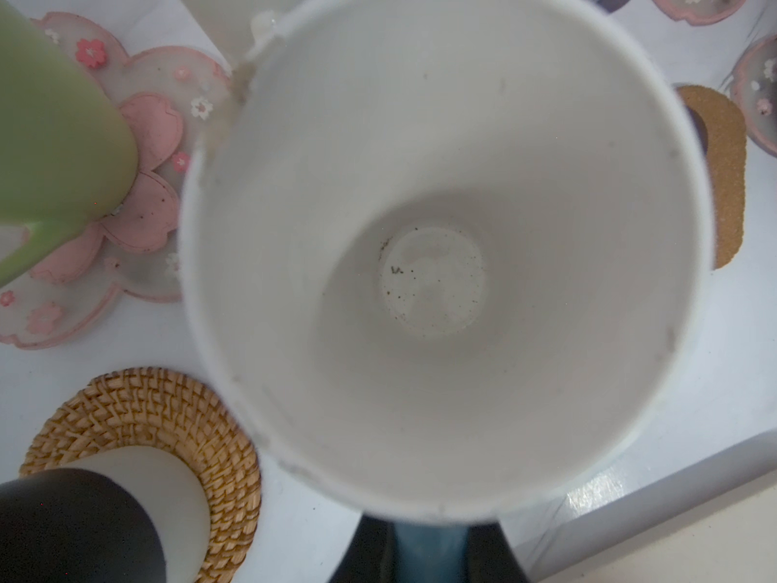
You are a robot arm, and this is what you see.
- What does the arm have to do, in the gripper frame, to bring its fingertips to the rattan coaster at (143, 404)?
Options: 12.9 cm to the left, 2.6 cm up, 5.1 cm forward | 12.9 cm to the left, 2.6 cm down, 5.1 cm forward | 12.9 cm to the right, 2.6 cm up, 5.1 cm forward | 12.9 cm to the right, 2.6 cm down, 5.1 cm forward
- 12.9 cm to the left, 2.6 cm down, 5.1 cm forward
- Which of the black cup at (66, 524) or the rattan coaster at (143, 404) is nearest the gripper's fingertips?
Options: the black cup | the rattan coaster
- the black cup
